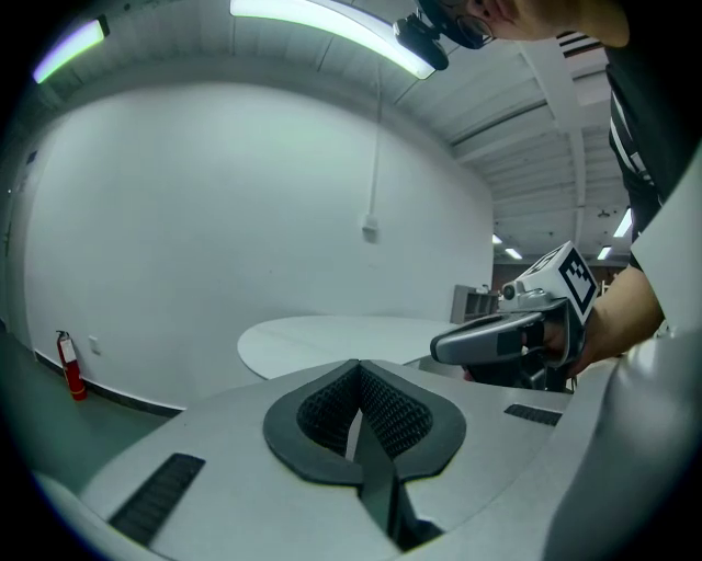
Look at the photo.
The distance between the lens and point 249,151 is 647 millimeters.
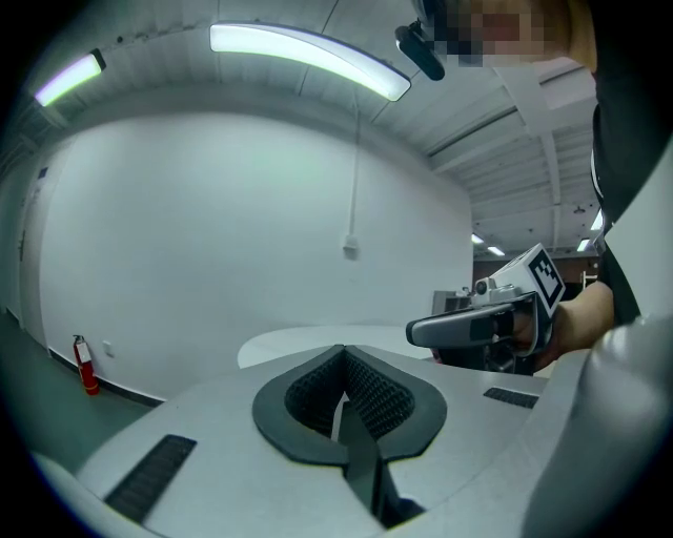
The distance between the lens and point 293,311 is 919 millimeters.
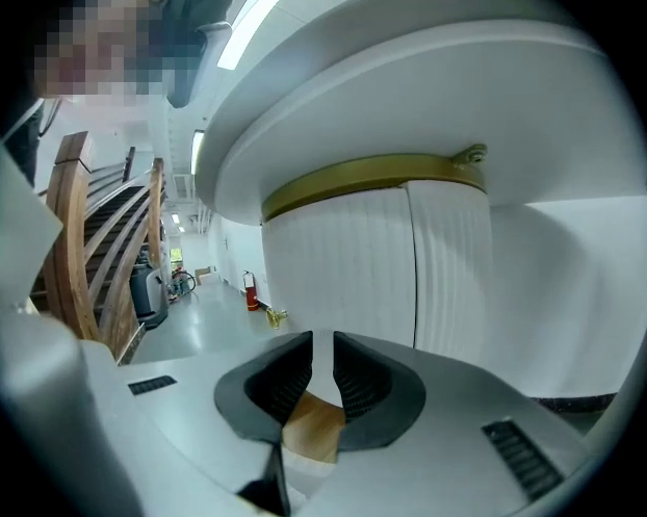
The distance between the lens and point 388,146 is 88 millimeters.
